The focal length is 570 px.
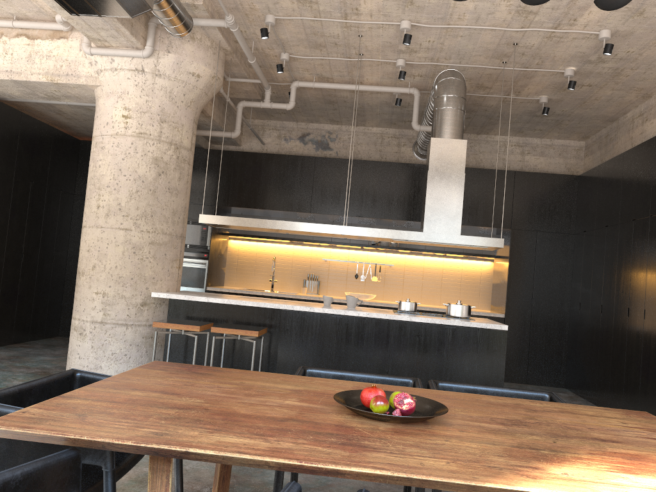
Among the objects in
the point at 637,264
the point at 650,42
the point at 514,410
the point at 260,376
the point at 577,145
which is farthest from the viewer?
the point at 577,145

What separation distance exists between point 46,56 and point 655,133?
6.93 m

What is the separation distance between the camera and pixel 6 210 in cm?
716

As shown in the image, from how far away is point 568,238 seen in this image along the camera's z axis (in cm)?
807

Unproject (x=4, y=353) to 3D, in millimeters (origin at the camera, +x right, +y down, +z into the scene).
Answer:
(-3867, 1292, 6797)

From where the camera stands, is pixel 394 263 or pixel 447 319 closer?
pixel 447 319

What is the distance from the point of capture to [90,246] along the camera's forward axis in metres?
5.78

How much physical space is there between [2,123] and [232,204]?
122 inches

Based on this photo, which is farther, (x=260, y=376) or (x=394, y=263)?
(x=394, y=263)

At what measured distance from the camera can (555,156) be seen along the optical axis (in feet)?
30.1

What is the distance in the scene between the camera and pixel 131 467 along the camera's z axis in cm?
239

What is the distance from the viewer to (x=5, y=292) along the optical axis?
7.26 metres

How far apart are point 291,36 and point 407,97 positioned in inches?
88.0

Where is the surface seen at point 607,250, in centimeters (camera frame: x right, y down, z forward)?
(339, 6, 689)

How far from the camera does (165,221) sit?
5.91 metres

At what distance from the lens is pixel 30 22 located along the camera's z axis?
5.83m

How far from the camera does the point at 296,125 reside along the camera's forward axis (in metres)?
9.54

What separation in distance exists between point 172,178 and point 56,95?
177 centimetres

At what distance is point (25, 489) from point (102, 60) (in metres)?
5.18

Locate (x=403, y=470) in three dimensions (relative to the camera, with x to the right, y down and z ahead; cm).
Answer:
(20, 60, 153)

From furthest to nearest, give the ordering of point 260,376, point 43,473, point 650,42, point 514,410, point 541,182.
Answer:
point 541,182 → point 650,42 → point 260,376 → point 514,410 → point 43,473

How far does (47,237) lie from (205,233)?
2211 millimetres

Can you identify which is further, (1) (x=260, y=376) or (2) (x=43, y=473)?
(1) (x=260, y=376)
